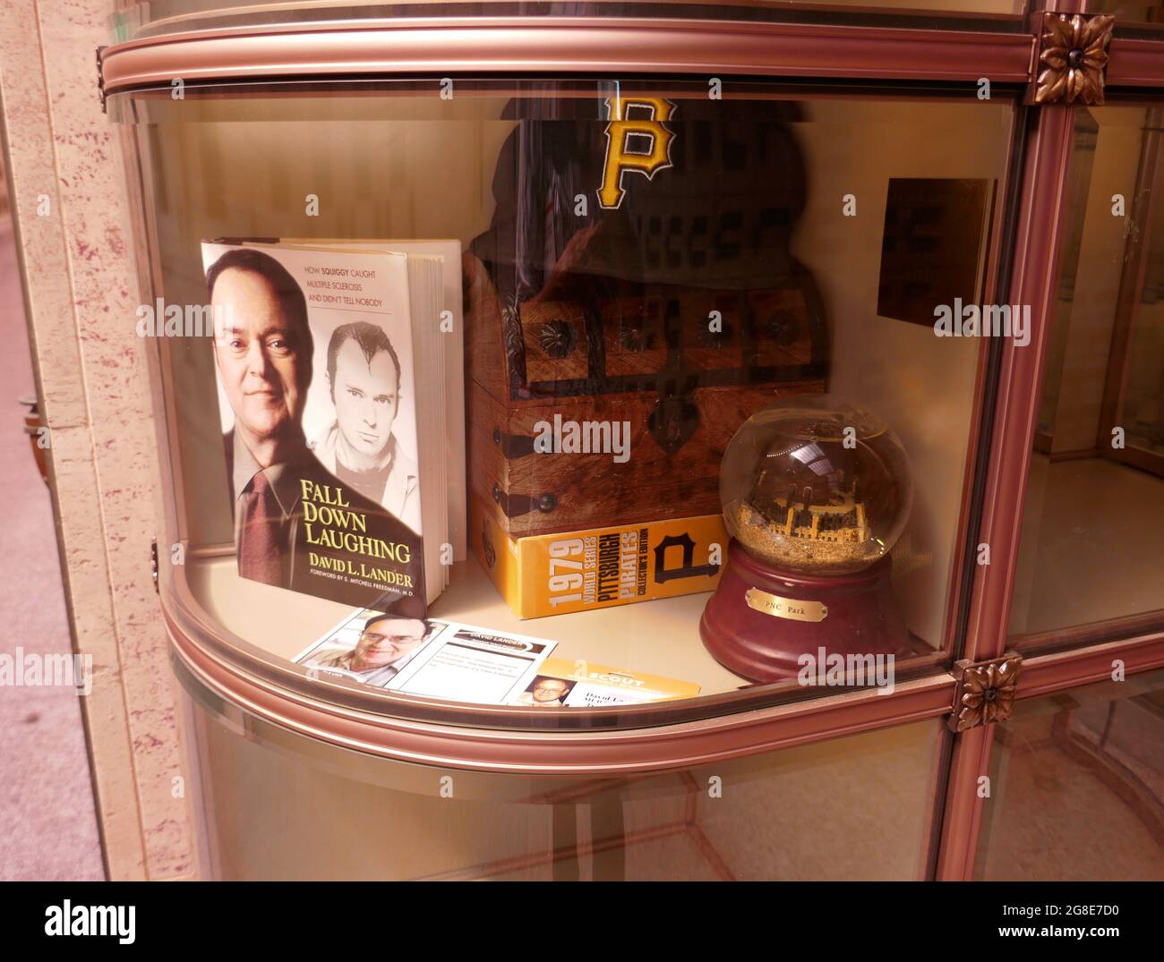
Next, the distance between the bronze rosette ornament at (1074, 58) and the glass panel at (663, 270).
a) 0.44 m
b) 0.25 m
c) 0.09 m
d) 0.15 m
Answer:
b
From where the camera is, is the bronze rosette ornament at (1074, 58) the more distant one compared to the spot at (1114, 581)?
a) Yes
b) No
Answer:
b
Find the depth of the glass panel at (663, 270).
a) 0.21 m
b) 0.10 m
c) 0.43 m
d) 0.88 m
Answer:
d
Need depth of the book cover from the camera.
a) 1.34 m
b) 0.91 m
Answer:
b
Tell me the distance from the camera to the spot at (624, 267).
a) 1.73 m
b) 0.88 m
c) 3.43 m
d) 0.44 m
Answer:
b
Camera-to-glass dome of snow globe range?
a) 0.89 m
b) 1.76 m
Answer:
a
